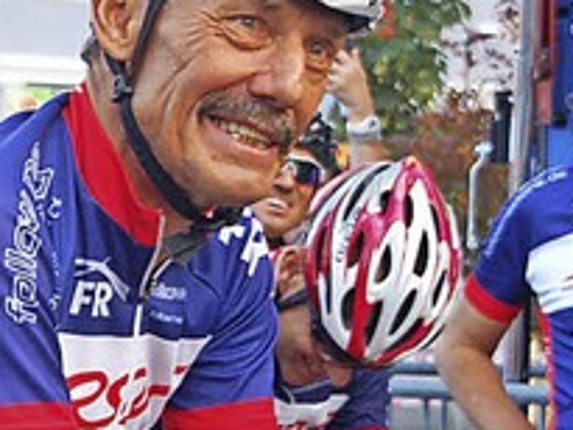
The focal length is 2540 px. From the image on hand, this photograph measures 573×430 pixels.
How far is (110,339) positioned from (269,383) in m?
0.37

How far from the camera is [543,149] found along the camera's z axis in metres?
8.23

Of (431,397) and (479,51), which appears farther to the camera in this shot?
(479,51)

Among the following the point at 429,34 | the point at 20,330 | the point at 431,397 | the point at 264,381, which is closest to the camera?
the point at 20,330

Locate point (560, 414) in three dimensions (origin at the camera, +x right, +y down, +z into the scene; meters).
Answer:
(0.57, 0.42, 5.30)

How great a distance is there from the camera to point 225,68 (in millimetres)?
2745

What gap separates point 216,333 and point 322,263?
2143mm

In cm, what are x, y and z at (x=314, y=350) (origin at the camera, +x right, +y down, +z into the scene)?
(6, 28, 521)

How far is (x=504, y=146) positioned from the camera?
9584 millimetres

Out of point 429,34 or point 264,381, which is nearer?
point 264,381

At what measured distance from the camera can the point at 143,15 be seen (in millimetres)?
2814

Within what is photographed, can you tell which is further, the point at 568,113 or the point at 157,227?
the point at 568,113

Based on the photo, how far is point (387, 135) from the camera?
18.1m

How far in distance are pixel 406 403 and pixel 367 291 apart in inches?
128

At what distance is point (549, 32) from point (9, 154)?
560cm

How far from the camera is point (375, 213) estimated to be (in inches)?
206

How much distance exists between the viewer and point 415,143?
17.8 m

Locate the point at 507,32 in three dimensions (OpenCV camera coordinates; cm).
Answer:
(181, -150, 2102)

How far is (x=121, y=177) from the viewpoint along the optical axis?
280 centimetres

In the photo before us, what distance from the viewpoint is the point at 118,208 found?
9.17 ft

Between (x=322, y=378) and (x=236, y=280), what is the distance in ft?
7.35

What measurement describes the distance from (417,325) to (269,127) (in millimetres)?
2389

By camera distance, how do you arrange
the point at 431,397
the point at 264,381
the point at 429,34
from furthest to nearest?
1. the point at 429,34
2. the point at 431,397
3. the point at 264,381
